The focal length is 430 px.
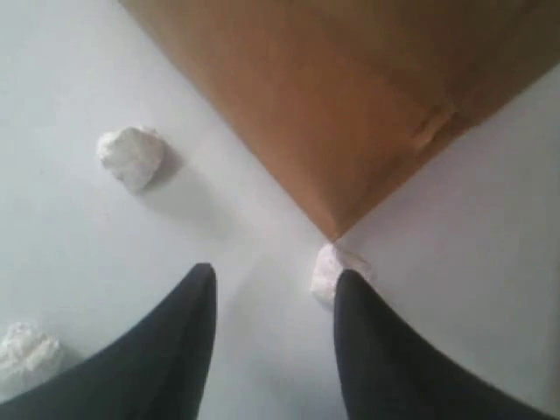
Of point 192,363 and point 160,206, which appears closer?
point 192,363

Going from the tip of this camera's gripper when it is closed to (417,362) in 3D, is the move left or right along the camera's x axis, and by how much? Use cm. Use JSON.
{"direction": "right", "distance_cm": 2.5}

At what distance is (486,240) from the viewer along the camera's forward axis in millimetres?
159

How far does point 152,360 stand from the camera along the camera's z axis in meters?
0.073

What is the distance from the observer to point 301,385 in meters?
0.137

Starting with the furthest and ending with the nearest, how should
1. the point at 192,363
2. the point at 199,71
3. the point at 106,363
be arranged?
1. the point at 199,71
2. the point at 192,363
3. the point at 106,363

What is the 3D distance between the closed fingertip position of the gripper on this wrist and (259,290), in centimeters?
2.3

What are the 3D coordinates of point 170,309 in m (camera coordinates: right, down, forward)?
(-0.023, 0.025, 0.092)

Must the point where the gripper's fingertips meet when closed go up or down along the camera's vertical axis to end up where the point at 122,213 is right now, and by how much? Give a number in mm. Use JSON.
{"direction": "up", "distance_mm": 25}

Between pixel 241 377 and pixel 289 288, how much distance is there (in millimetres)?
31

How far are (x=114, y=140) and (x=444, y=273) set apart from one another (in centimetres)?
12.0

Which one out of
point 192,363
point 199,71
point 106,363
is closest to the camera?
point 106,363

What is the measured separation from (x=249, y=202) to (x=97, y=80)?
70mm

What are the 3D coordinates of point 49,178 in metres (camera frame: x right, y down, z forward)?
(-0.075, -0.004, 0.143)

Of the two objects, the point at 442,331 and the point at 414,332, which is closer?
the point at 414,332

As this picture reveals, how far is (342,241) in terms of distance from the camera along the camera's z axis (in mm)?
151

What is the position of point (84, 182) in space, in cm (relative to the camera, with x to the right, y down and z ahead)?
(-6.5, -0.3, 14.4)

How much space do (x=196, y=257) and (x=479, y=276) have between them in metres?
0.099

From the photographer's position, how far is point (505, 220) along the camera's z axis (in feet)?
0.530

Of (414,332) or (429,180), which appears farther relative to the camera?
(429,180)

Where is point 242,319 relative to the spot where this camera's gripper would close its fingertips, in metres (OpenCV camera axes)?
(-0.011, 0.009, 0.019)

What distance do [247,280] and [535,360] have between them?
0.103 m

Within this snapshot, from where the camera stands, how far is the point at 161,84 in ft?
0.515

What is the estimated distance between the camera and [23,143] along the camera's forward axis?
0.475ft

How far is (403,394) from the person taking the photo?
0.223ft

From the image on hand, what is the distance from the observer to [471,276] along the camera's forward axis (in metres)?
0.154

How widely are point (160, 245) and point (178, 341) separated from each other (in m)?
0.066
